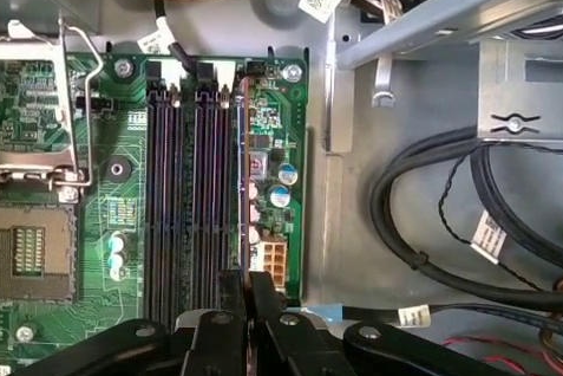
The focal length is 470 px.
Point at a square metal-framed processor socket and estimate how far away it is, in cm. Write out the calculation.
Position in the image: (30, 254)
Opposite edges: (27, 298), (30, 205)
Span in pixels = sqrt((30 - 27)**2 + (298 - 205)**2) = 93 px
Physical span ~ 4.1 cm
Depth = focal length * physical span / span in pixels = 470 * 4.1 / 93 = 20.7 cm
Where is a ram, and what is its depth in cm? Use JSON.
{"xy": [243, 183], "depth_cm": 19.6}
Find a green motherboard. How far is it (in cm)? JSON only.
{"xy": [106, 207], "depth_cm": 20.2}
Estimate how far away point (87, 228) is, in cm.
20.2
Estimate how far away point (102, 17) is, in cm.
20.9
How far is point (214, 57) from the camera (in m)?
0.198
